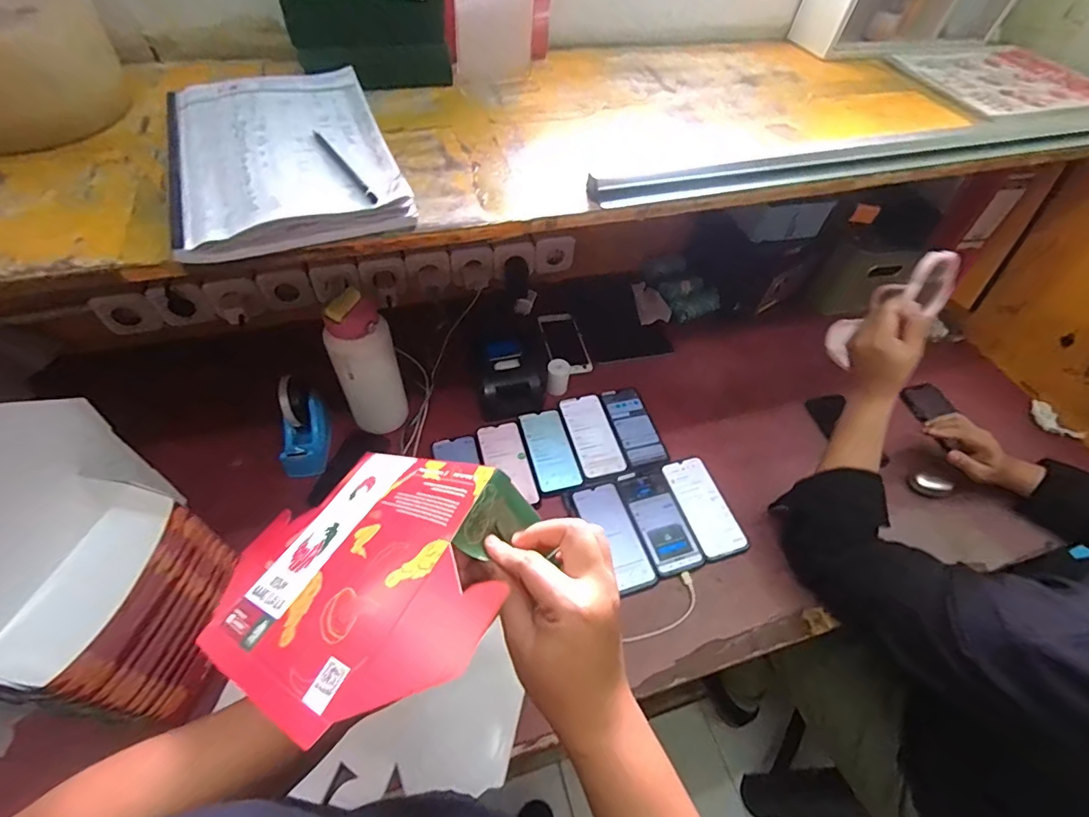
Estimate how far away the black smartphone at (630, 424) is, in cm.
86.8
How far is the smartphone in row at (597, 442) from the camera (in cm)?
84.9
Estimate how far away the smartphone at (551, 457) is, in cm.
82.8
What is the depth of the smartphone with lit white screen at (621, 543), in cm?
74.2
